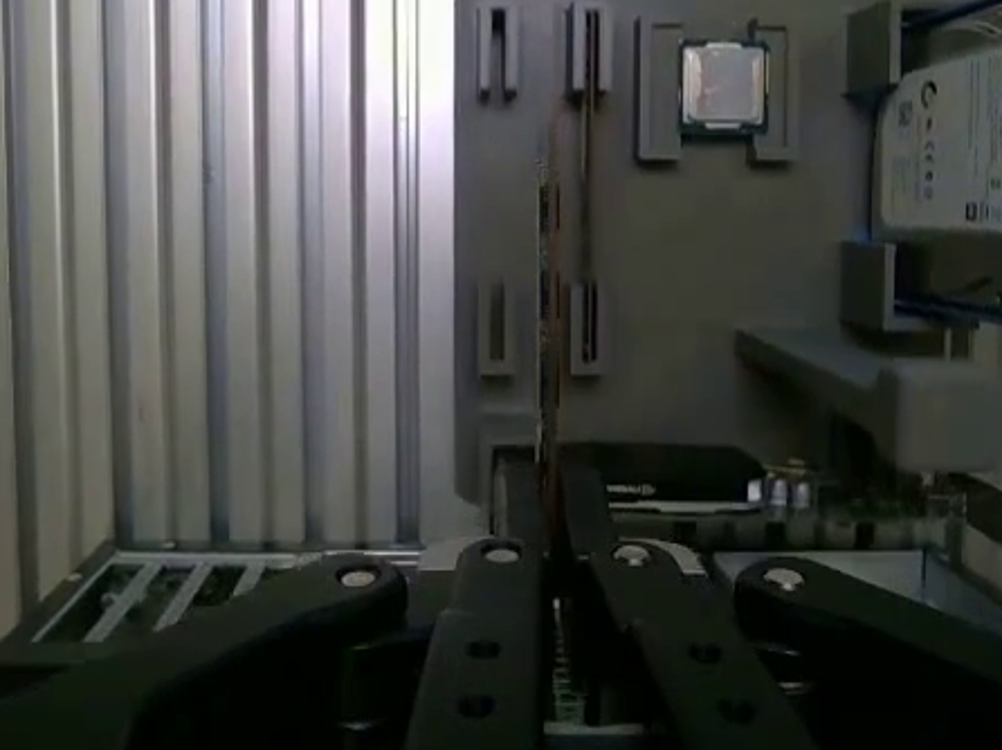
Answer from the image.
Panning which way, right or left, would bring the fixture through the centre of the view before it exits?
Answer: Right.
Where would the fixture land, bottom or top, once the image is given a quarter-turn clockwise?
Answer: Bottom.
